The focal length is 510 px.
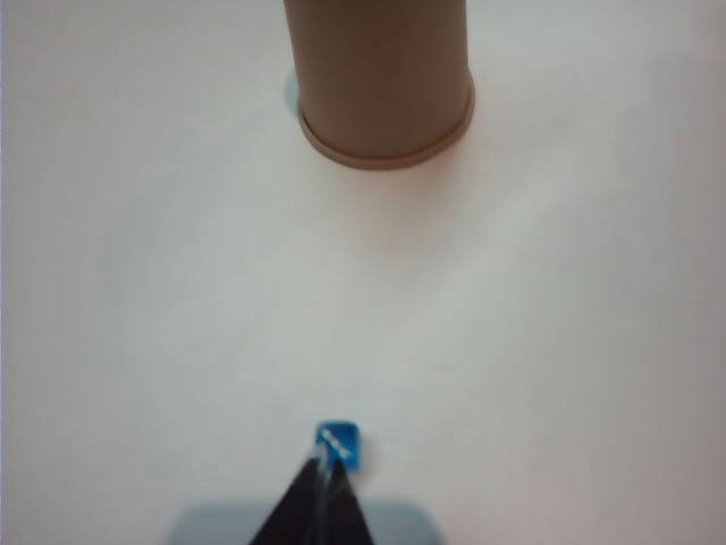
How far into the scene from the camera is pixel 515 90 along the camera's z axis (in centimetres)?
20.9

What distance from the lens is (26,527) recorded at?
0.489 feet

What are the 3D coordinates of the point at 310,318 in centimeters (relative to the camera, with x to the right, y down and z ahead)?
(-2.1, 1.5, 17.1)

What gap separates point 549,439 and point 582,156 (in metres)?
0.104

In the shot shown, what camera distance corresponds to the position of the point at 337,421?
143 mm

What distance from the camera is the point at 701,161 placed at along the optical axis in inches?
7.22

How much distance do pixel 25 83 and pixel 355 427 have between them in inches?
9.00

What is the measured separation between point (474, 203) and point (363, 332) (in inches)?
2.45

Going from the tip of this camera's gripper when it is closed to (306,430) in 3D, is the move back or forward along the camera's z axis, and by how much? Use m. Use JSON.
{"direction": "forward", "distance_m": 0.059}

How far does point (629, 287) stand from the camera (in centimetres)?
16.4

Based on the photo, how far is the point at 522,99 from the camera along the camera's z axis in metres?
0.207

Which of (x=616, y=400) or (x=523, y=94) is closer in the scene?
(x=616, y=400)

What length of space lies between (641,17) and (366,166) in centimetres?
13.8

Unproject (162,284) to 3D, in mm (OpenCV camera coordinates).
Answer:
(-74, 4, 183)

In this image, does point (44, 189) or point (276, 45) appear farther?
point (276, 45)

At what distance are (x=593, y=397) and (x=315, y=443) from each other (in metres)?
0.081

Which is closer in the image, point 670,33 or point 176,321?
point 176,321

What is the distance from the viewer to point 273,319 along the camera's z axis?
172 mm

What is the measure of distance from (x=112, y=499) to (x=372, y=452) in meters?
0.077

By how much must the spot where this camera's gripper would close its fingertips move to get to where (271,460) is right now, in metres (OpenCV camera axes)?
(-0.020, 0.016, 0.056)

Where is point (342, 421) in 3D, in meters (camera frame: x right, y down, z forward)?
(-0.009, 0.041, 0.143)

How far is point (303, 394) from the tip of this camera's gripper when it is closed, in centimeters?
6.5

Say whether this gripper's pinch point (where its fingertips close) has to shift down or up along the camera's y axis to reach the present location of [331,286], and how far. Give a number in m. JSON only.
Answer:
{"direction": "up", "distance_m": 0.034}

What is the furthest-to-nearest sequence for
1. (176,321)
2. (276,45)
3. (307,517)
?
(276,45), (176,321), (307,517)

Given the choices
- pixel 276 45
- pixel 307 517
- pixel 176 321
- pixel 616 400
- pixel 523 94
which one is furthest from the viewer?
pixel 276 45

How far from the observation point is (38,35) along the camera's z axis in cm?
25.9

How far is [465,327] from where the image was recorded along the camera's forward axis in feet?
0.537
